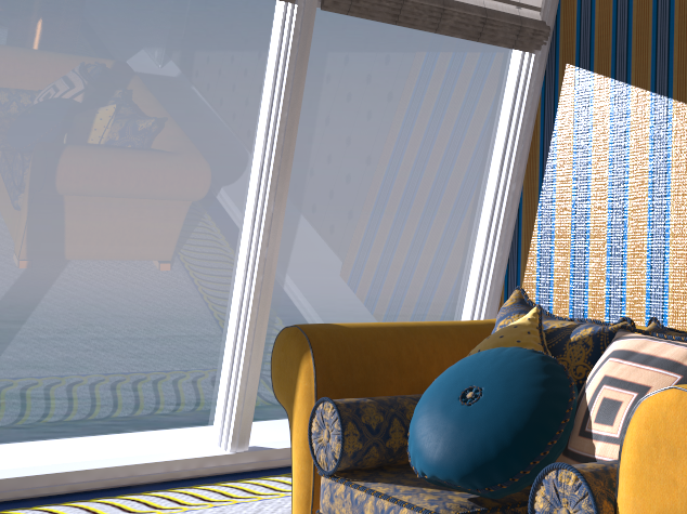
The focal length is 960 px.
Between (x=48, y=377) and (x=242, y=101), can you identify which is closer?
(x=48, y=377)

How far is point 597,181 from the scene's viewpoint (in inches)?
185

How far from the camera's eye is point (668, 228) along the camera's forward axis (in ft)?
14.2

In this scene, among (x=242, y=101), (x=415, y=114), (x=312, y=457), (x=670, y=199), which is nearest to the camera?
(x=312, y=457)

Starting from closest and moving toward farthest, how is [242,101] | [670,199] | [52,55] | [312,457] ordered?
1. [312,457]
2. [670,199]
3. [52,55]
4. [242,101]

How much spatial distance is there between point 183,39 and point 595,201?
23837 millimetres

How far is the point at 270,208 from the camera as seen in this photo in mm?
4459

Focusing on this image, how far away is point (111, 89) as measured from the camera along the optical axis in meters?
26.3

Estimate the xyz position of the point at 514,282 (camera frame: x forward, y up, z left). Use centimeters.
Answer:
(523, -14, -94)

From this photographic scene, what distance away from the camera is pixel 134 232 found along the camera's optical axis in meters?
26.6

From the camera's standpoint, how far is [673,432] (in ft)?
5.50

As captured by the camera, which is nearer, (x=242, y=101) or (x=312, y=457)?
(x=312, y=457)

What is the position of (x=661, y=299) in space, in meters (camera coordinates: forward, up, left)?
(4.35, -0.20, -1.48)

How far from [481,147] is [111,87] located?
1120cm

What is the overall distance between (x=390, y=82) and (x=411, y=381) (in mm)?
26944

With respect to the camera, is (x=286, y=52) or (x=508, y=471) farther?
(x=286, y=52)

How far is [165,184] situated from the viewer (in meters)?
26.9

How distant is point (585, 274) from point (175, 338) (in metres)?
23.3

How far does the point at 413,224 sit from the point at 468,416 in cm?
2733

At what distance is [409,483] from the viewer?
2624mm

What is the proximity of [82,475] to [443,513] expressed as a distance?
2.40 metres

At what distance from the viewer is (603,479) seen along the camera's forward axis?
1.88 metres

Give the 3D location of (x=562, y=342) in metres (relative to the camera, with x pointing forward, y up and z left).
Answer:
(2.73, -0.25, -0.63)
